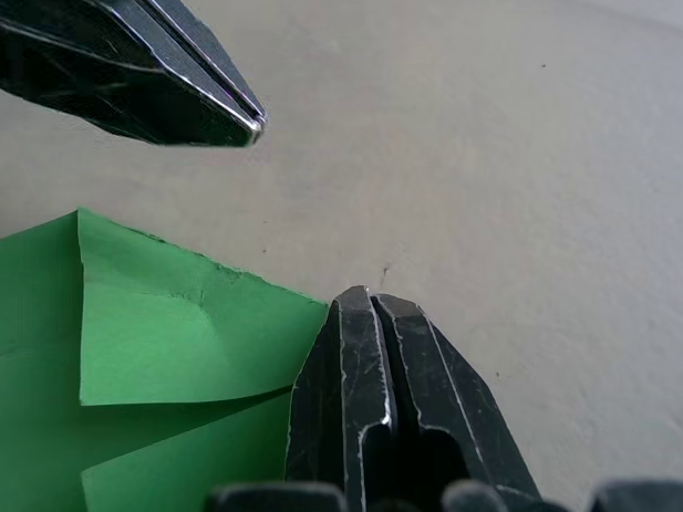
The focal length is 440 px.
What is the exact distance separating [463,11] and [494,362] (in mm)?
139

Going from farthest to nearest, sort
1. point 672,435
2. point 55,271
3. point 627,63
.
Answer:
1. point 627,63
2. point 55,271
3. point 672,435

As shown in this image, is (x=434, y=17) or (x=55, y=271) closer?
(x=55, y=271)

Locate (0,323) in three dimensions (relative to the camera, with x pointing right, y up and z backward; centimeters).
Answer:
(-8.3, -1.6, -10.4)

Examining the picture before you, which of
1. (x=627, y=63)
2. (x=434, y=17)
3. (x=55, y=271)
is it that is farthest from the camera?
(x=434, y=17)

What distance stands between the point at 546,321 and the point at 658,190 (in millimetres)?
53

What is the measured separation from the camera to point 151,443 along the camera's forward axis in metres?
0.09

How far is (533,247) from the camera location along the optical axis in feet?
0.37

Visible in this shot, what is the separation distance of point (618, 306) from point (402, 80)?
3.88 inches

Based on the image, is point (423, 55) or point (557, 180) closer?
point (557, 180)

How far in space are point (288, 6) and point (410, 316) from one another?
15.7cm

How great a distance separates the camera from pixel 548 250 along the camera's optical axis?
0.363ft

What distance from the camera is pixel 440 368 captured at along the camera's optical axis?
0.07m

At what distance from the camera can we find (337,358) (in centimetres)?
6.8

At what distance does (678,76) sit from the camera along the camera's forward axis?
5.38 inches

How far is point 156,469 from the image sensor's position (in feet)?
0.27

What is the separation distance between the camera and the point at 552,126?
0.13 meters

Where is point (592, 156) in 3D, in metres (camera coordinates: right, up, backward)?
(0.073, 0.029, -0.125)

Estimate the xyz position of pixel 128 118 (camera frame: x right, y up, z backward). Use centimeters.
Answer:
(-4.2, 2.7, -8.6)

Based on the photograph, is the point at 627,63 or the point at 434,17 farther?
the point at 434,17

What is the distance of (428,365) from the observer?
0.07 metres

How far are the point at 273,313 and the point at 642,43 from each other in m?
0.15

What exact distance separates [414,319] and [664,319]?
64mm
